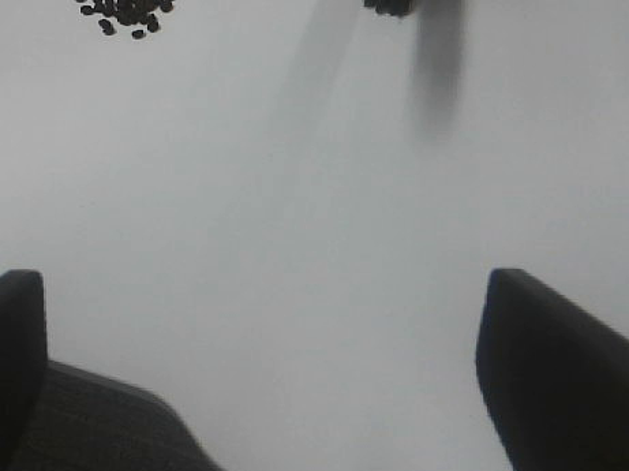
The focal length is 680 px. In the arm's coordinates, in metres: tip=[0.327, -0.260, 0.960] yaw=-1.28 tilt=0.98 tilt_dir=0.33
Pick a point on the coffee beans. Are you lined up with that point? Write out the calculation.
Coffee beans: pixel (126, 3)
Where the gripper would land if lowered straight down: below the image
Error right in the image ≈ -0.112 m
Error up in the image ≈ 0.346 m
Image right, in the arm's axes = (cos(yaw), sin(yaw)) = (cos(-1.28), sin(-1.28)) = (0.287, -0.958)
Image up, in the arm's axes = (-sin(yaw), cos(yaw)) = (0.958, 0.287)
Move = error right · image right + error up · image up = -0.112 · (0.287, -0.958) + 0.346 · (0.958, 0.287) = (0.299, 0.207) m
New position = tip + move = (0.327, -0.260) + (0.299, 0.207) = (0.626, -0.053) m
Length of the move = √(0.299² + 0.207²) = 0.364 m
Lined up (within 0.02 m)? 0.364 ≥ 0.02, so no
